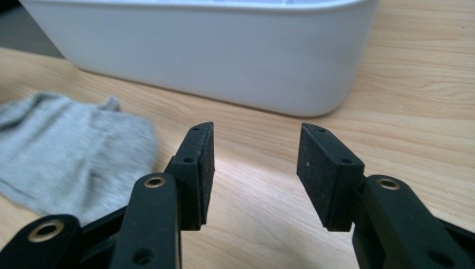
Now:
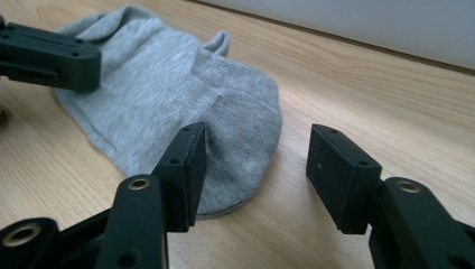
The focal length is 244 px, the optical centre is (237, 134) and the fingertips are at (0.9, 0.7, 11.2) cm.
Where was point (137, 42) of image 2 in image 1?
[48, 117]
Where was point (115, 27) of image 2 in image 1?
[28, 109]
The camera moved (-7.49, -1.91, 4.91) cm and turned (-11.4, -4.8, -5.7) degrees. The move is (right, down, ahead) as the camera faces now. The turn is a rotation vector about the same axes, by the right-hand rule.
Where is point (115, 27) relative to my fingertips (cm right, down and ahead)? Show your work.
Same point in image 1: (28, 109)
Lens distortion: small
With the camera's turn undone = (28, 109) rotated by (11.4, 4.8, 5.7) degrees = (58, 42)
Disparity in x = 58 - 115 = -57 px
Pixels from centre = 58 - 237 = -179 px
Depth = (focal length * move right - pixels from centre * move ahead) / disparity = (244 * (-7.49) - (-179) * 4.91) / (-57) = (-1827.56 - (-878.89)) / (-57) = -948.67 / (-57) = 16.6 cm
Right of the camera = (x - centre x) * depth / focal length = (115 - 237) * 16.6 / 244 = -8.3 cm
Down from the camera = (y - centre y) * depth / focal length = (27 - 134) * 16.6 / 244 = -7.3 cm
From the fingertips = (right, down, depth) - fingertips = (-8.3, -7.3, 16.6) - (0.9, 0.7, 11.2) = (-9.2, -8.0, 5.4) cm
Between the fingers? no
